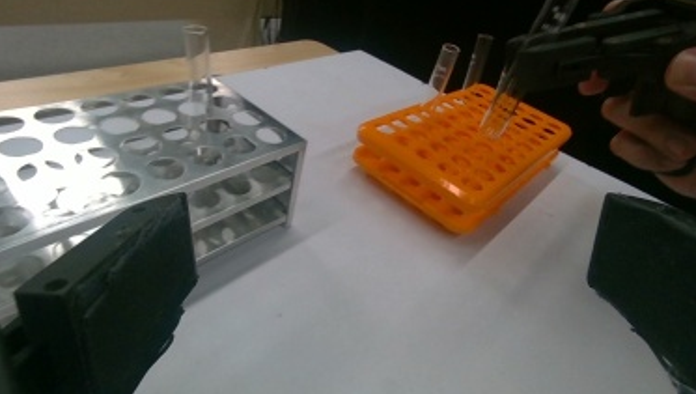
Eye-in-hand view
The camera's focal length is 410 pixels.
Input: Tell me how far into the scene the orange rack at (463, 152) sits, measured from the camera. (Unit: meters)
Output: That's 0.350m.
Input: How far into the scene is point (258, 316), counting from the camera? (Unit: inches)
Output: 9.3in from the camera.
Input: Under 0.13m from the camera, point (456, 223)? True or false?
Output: False.
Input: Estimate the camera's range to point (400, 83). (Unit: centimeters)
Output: Around 57.8cm.
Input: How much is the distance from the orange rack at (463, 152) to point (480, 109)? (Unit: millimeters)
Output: ~108mm
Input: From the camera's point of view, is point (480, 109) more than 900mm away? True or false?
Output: False.
